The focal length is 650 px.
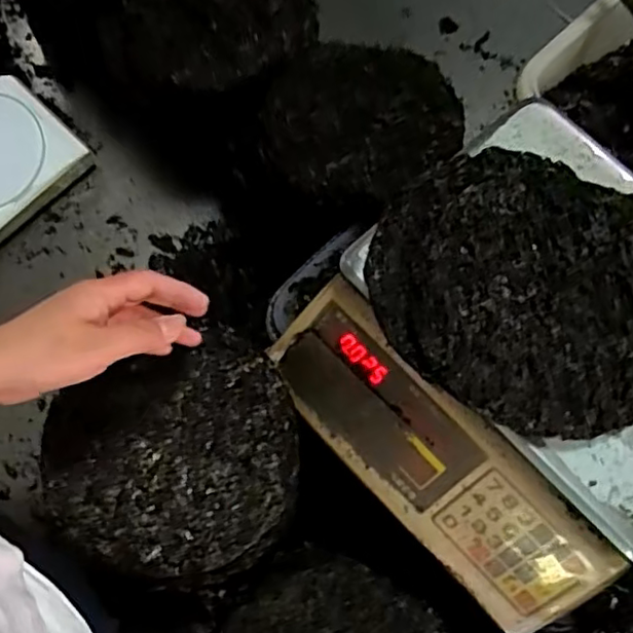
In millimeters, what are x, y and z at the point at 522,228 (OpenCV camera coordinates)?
(155, -64, 516)

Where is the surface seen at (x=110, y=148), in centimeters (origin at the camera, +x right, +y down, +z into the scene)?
(-28.2, -22.4, 90.1)

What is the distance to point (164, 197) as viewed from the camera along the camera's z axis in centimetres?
86.7

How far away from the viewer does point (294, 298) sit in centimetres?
65.0

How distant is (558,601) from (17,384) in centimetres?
43.7

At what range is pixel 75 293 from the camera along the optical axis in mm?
410

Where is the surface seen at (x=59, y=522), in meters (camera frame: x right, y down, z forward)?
(-0.199, 0.159, 0.476)

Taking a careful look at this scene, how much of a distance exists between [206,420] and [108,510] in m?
0.103

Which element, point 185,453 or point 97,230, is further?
point 97,230

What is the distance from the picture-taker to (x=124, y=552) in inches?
18.48

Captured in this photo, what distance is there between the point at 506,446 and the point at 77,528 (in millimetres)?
338

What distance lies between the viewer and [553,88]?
71.3 cm

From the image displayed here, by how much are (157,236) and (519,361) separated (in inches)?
20.42

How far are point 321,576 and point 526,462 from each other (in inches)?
7.68

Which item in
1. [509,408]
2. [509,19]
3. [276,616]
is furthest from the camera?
[509,19]

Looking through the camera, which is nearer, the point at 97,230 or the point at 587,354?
the point at 587,354

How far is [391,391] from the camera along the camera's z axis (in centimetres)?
54.4

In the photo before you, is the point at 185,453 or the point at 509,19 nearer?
the point at 185,453

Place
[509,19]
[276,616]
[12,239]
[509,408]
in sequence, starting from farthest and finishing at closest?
[509,19] → [12,239] → [276,616] → [509,408]

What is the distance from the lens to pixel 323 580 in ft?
1.761

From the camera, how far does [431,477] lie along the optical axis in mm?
540

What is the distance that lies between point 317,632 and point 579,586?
0.700 ft

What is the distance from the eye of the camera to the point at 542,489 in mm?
504
